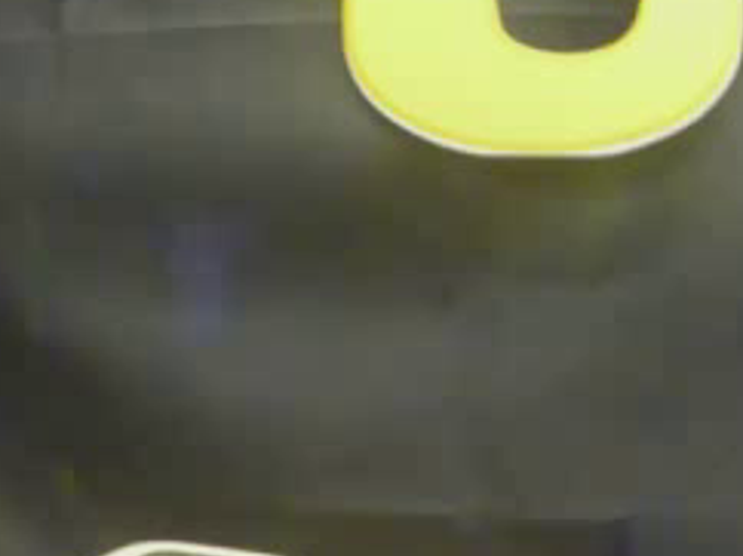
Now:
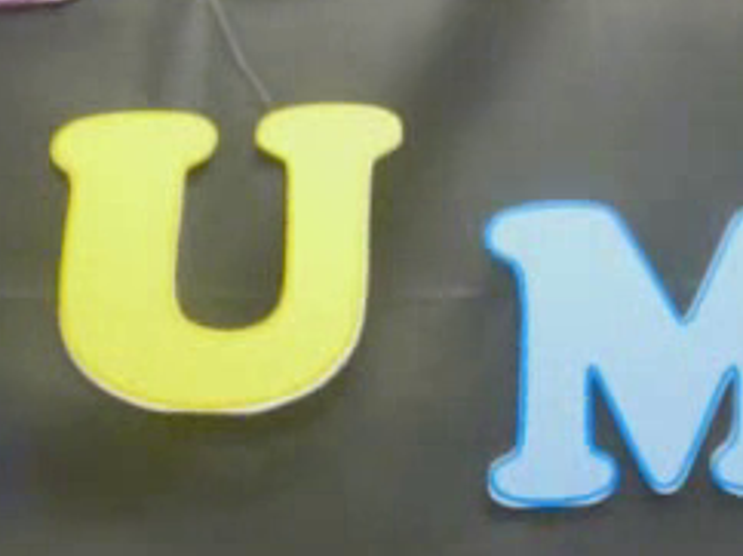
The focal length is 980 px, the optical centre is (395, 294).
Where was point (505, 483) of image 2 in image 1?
out of view
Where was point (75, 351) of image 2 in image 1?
[367, 85]
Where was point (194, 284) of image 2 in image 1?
[520, 0]
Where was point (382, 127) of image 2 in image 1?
out of view
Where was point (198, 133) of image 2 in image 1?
out of view
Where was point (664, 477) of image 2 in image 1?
out of view
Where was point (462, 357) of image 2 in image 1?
out of view
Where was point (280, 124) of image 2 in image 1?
out of view
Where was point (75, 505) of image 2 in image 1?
[367, 290]
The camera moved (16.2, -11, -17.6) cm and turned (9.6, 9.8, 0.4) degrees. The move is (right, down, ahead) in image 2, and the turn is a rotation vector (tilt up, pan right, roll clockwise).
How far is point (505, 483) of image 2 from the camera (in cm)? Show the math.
In image 1: out of view, so can't triangulate
Depth by eye: about 88.0 cm
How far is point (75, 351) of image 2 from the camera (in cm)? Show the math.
In image 1: (367, 85)
Lens distortion: too large to triangulate
Depth by eye: about 90.8 cm
